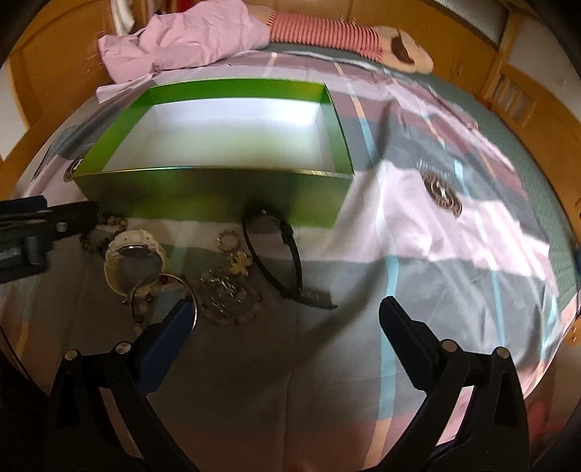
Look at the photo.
Query: how far away is the white watch located at x=134, y=245 from the camera in this shot
Tell me briefly.
Result: Looks like 159 mm.
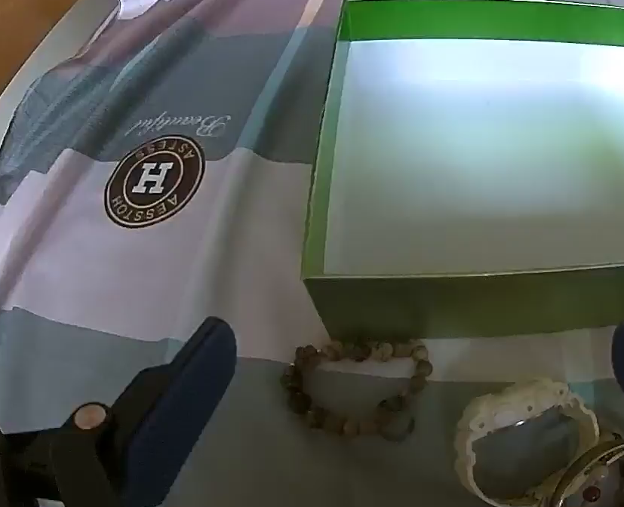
Query: how far away is the open green box located at x=498, y=295 from the camera in this shot
Tell me briefly.
Result: Looks like 176 mm.
